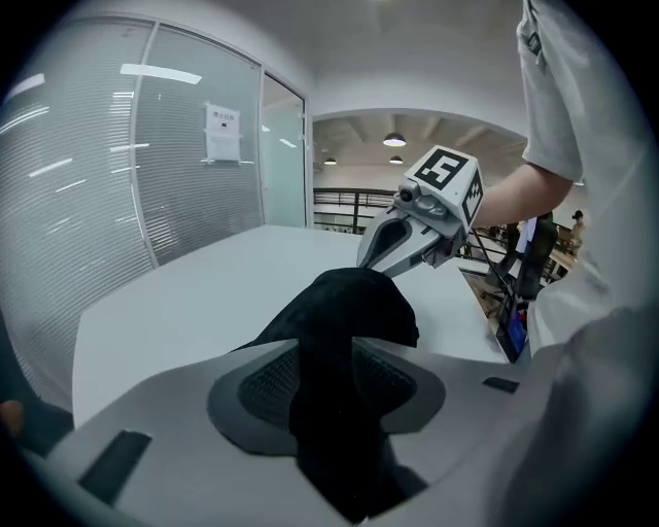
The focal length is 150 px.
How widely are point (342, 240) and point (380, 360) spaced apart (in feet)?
1.984

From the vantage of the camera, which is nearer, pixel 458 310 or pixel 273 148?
pixel 458 310

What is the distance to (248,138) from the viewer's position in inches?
41.97

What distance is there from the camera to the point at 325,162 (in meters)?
4.612

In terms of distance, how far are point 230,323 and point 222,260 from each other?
1.032ft

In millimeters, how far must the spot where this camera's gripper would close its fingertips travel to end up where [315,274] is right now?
291

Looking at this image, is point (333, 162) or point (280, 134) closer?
point (280, 134)

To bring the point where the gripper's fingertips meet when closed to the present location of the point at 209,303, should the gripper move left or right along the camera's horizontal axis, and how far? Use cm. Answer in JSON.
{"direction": "left", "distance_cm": 26.2}

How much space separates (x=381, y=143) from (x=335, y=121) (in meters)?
1.634

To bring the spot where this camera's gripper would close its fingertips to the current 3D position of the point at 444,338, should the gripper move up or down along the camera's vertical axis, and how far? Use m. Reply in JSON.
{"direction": "down", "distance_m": 0.069}

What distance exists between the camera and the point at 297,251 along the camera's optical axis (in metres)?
0.530

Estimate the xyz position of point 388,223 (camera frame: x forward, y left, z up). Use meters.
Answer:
(0.200, -0.083, 0.056)

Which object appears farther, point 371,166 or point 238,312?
point 371,166

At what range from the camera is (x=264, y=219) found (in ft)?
4.967

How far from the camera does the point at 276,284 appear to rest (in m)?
0.353

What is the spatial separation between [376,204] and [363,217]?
33.4 cm

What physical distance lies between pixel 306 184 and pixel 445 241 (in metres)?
2.267

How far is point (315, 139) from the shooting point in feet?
14.384

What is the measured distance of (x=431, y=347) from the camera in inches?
7.76

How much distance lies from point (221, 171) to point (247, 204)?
0.375 meters

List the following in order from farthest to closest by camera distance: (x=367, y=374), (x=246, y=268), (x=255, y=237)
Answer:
(x=255, y=237) → (x=246, y=268) → (x=367, y=374)

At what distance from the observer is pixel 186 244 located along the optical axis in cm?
86.1

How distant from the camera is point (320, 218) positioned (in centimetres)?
269.0

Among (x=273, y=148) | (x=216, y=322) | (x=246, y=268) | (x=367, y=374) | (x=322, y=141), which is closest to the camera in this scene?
(x=367, y=374)

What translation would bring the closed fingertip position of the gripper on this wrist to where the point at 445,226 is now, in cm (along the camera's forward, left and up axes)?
(3.8, -12.5, 9.6)

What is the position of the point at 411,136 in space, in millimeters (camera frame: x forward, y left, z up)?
(3730, -2651, 4072)

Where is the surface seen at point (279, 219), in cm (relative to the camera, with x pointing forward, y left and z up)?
(185.1, 60.0, 56.2)
